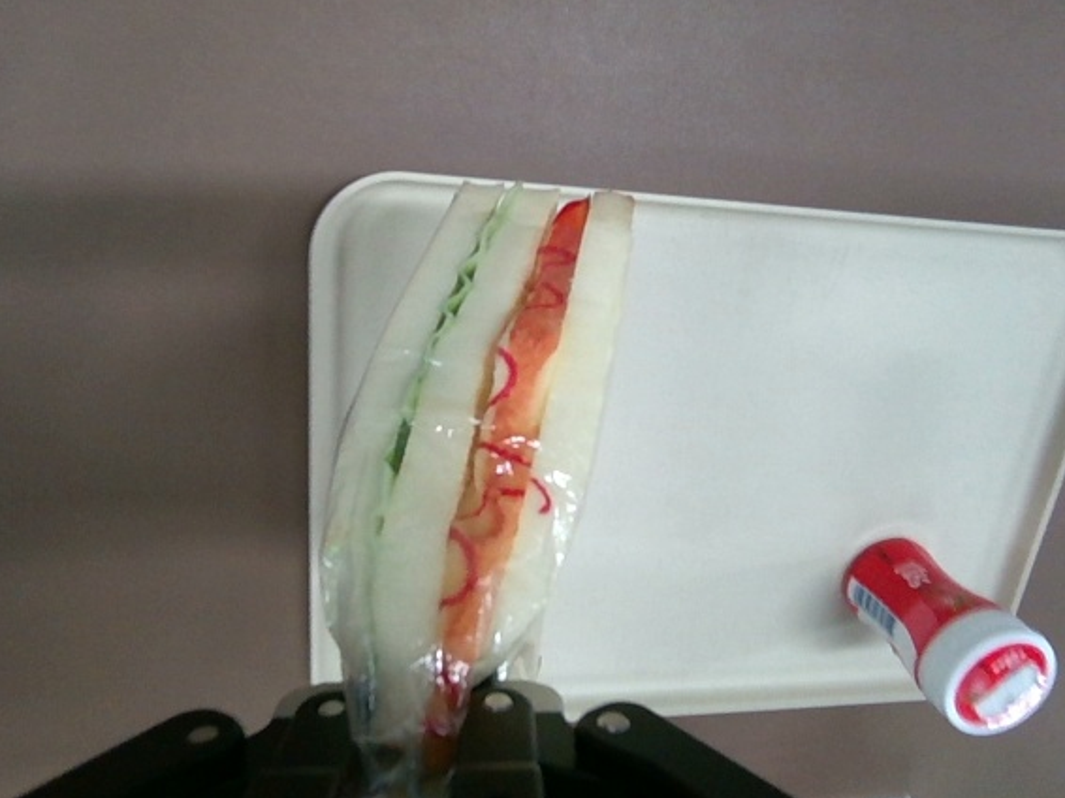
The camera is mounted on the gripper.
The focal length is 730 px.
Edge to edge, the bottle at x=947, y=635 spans 1.9 in.
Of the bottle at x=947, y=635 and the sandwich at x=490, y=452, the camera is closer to the sandwich.
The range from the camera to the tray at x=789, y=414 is 13.9 in.
